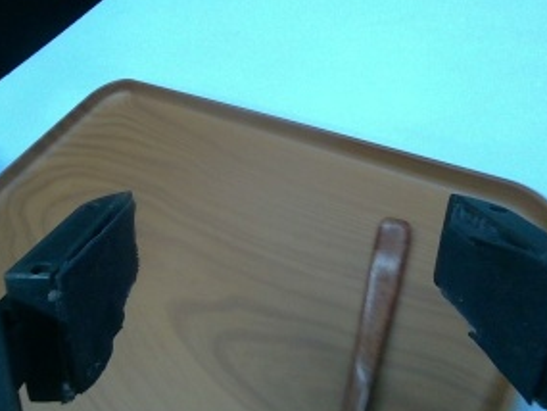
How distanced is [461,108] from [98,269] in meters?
0.26

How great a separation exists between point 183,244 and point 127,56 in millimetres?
279

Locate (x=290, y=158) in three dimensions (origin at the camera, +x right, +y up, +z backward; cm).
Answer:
(1.1, 3.1, -27.7)

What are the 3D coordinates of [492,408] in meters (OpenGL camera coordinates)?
(0.083, -0.077, -0.165)

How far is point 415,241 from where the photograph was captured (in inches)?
8.61

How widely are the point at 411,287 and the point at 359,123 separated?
124 millimetres

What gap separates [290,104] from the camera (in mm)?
316

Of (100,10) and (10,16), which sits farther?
(10,16)

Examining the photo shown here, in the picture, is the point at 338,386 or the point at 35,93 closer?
the point at 338,386

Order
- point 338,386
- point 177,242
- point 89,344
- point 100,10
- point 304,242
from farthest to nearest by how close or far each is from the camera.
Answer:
point 100,10, point 177,242, point 304,242, point 338,386, point 89,344

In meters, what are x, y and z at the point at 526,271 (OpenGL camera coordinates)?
(0.043, -0.011, -0.074)

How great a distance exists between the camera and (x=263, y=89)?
337mm

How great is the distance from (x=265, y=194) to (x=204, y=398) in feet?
0.40

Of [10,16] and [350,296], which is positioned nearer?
[350,296]

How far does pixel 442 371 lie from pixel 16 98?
1.612 ft

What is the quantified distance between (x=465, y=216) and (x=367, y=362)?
0.392ft

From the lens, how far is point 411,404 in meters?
0.17

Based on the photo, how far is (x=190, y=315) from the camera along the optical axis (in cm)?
22.4

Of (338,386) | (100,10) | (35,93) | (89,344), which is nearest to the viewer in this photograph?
(89,344)

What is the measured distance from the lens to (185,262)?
247 millimetres

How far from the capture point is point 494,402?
0.543 feet

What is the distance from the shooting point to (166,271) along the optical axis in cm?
24.6

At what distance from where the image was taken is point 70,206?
0.31 meters
